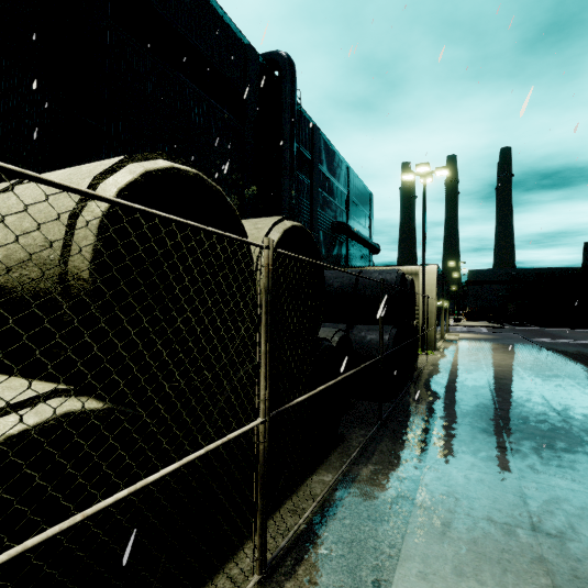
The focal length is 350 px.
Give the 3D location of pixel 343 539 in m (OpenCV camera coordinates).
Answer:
(0.55, 2.65, 3.77)

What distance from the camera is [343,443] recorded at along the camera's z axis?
21.0 ft

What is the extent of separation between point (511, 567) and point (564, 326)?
61.5 metres

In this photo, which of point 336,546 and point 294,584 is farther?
point 336,546

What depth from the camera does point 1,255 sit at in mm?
2473

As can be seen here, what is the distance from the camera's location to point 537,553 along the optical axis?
3.29 meters

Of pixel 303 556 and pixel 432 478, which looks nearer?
pixel 303 556

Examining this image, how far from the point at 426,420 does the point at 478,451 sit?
2.12 m

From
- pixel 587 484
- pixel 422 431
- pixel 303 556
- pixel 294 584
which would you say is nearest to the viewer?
pixel 294 584

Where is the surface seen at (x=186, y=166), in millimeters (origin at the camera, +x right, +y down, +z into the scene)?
(-924, -1108, 3112)

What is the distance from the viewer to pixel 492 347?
827 inches

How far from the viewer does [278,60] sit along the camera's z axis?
18582mm

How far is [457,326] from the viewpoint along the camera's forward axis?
4982cm

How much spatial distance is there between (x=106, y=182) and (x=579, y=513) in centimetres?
584

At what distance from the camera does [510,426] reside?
6851 mm

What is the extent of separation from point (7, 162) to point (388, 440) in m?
10.5

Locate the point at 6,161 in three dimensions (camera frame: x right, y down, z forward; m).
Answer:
(-6.66, -3.09, 8.53)

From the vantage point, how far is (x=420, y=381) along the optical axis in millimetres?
11710

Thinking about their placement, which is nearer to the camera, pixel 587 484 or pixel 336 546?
pixel 336 546

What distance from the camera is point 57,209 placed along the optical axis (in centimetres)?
233

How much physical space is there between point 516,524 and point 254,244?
411 cm

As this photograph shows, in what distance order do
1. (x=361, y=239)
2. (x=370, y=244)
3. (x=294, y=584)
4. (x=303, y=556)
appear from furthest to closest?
(x=370, y=244), (x=361, y=239), (x=303, y=556), (x=294, y=584)

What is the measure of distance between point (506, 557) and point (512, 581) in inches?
12.4
